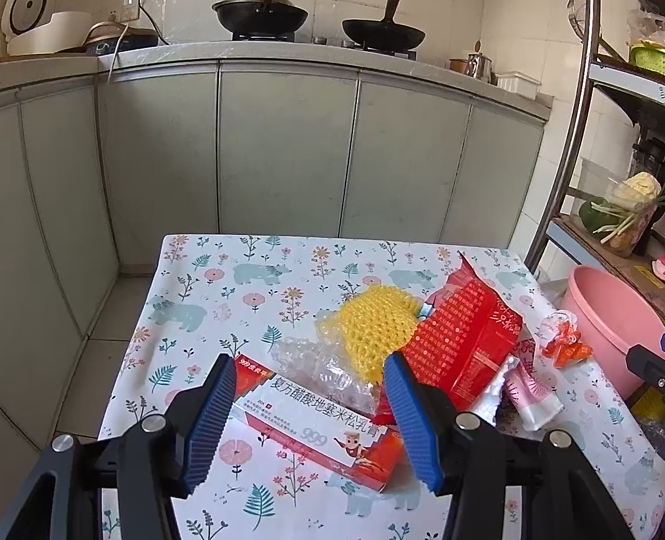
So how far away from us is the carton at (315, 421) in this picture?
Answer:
7.9 inches
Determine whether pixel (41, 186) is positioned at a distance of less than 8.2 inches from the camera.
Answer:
No
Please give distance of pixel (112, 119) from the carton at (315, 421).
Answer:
38.4 inches
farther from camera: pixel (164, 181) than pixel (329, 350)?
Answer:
Yes
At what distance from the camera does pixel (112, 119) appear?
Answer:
28.5 inches
